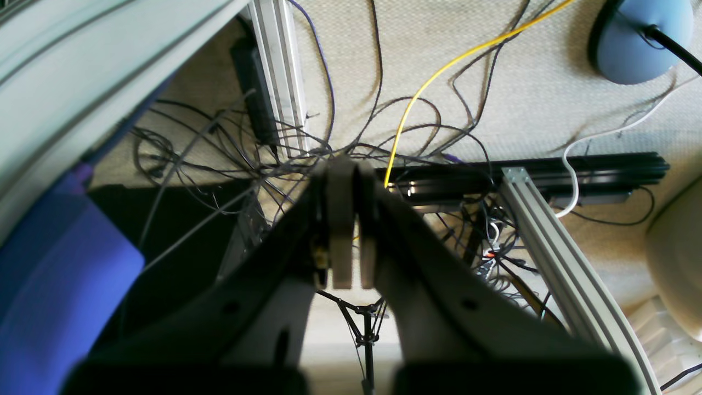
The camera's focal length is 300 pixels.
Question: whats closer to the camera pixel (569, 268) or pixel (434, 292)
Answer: Pixel (434, 292) is nearer the lens.

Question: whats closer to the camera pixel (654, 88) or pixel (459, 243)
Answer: Pixel (654, 88) is nearer the lens.

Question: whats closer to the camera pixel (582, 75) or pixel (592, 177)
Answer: Pixel (582, 75) is nearer the lens.

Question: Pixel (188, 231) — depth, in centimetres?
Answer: 65.0 cm or so.

